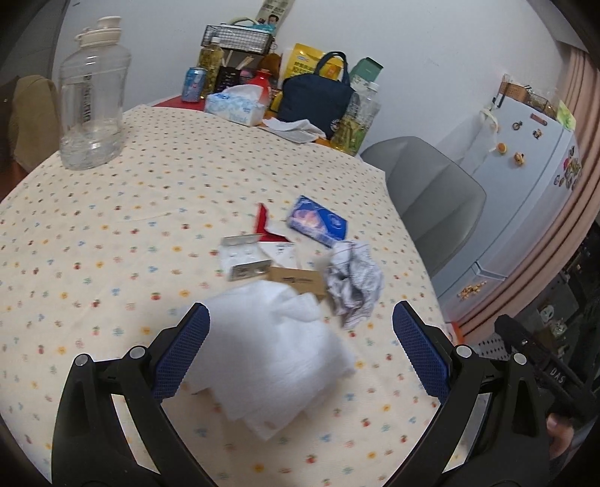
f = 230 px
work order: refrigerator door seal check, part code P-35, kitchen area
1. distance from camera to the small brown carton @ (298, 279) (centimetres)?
18.7
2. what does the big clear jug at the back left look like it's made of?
clear plastic, by the look of it
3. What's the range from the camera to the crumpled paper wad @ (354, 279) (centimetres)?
19.9
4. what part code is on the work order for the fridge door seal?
P-35
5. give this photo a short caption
gripper over a cluttered dining table
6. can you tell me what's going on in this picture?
a gripper is held over a table with a spotted cloth, with a folded white cloth or tissue, a crumpled wad and some small packets in front of it, and a chair and fridge in the background.
